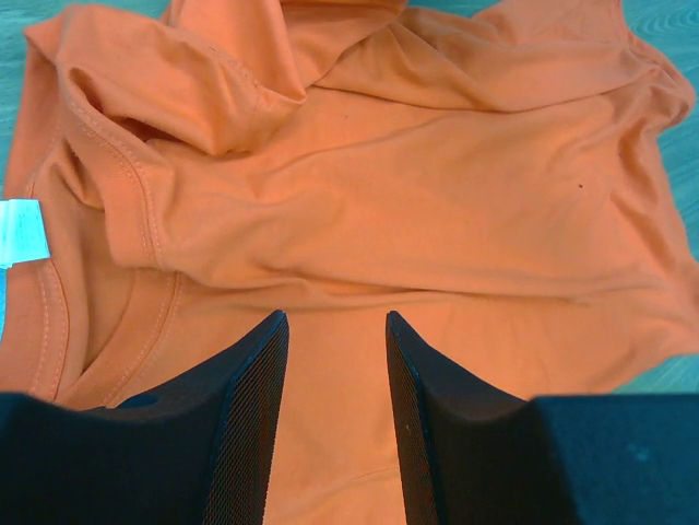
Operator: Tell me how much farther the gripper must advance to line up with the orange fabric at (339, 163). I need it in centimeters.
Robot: Looks like 14.8 cm.
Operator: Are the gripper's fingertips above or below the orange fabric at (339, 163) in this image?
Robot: The gripper's fingertips appear below the orange fabric at (339, 163) in the image.
